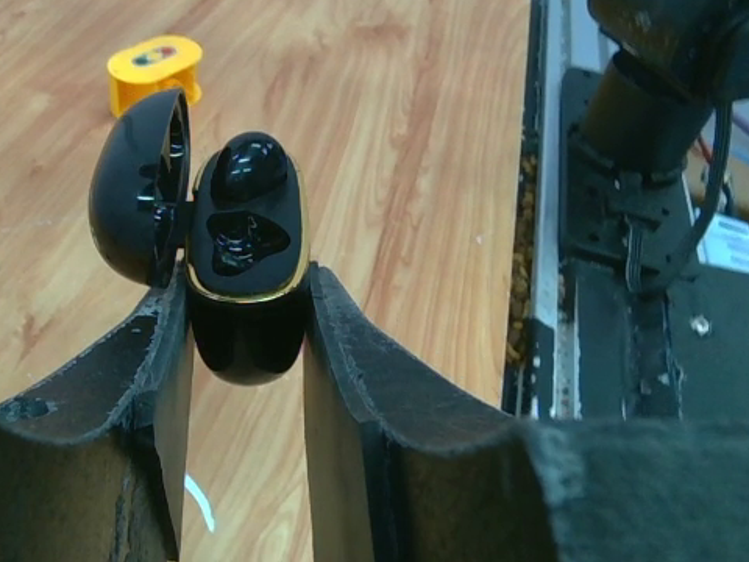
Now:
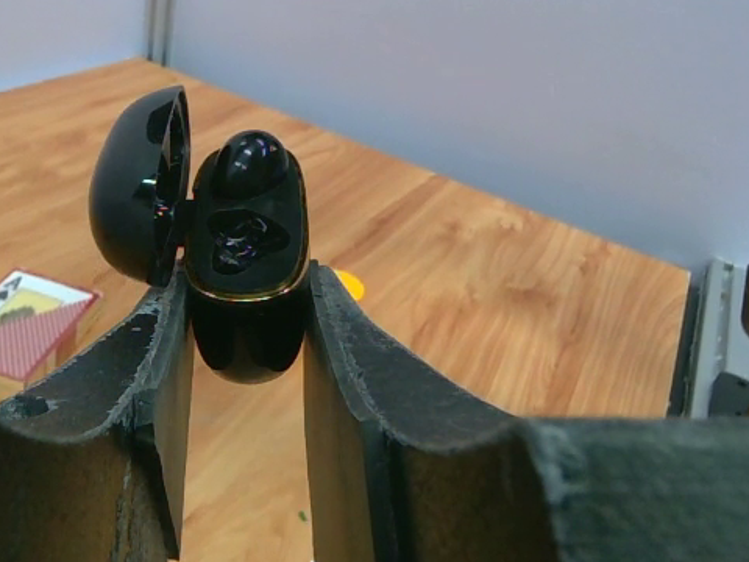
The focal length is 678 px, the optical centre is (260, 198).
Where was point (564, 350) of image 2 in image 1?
[420, 76]
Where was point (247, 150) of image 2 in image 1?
moved
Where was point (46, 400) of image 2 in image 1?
on the gripper
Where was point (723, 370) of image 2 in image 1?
[569, 66]
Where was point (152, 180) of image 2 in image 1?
moved
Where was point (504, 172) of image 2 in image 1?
out of view
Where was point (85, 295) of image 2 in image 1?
out of view
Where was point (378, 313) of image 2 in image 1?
moved
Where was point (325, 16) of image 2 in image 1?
out of view
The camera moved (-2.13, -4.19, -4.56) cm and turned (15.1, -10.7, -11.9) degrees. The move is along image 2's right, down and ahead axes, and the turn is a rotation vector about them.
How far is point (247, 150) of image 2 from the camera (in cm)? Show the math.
Same point in image 1: it moved, so can't triangulate
Depth ≈ 13.6 cm
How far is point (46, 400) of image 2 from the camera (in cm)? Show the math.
Same point in image 1: it moves with the camera, so can't triangulate
Depth ≈ 7.7 cm
